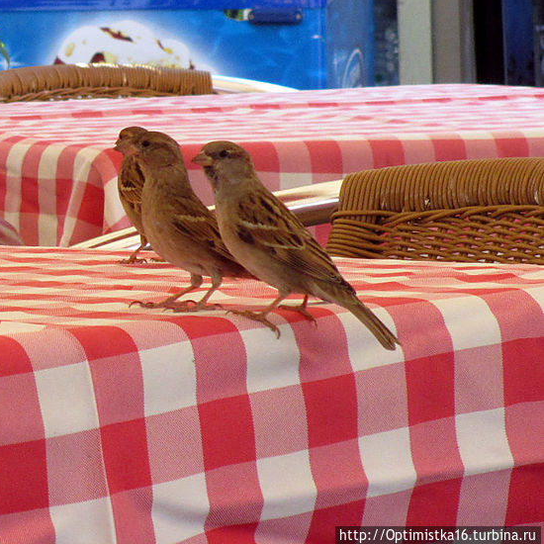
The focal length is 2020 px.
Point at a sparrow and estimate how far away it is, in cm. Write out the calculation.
Position in the image: (275, 241)
Opposite edges: (198, 152), (388, 348)
Apparent size = sqrt((388 - 198)^2 + (348 - 152)^2) = 273 px
True size: about 15.9 cm
Distance from the camera = focal length * true size / apparent size = 2020 * 15.9 / 273 = 117.6 cm
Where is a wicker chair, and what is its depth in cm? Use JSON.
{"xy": [99, 82], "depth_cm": 296.1}
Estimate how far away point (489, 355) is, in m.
1.227
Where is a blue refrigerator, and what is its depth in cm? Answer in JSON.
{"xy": [106, 13], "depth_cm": 404.0}
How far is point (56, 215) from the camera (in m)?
1.838
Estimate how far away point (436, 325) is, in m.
1.212
